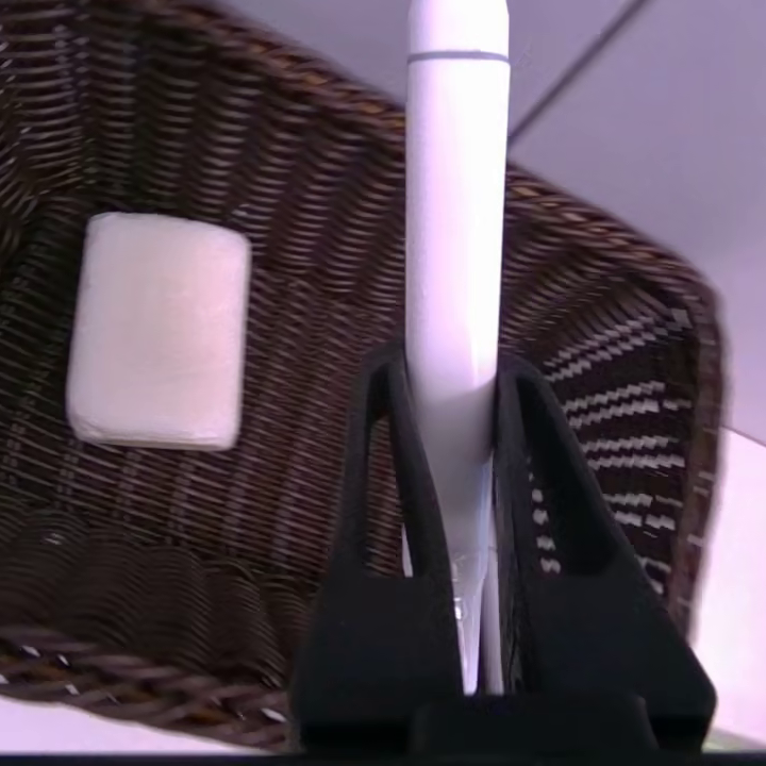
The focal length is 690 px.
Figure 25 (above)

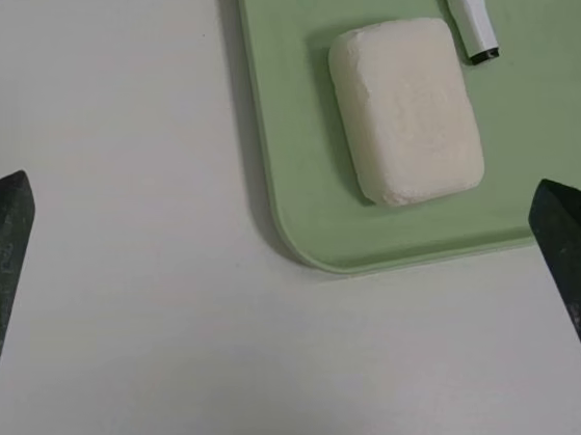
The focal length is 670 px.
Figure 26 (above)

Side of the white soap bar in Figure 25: left.
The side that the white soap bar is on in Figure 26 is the right.
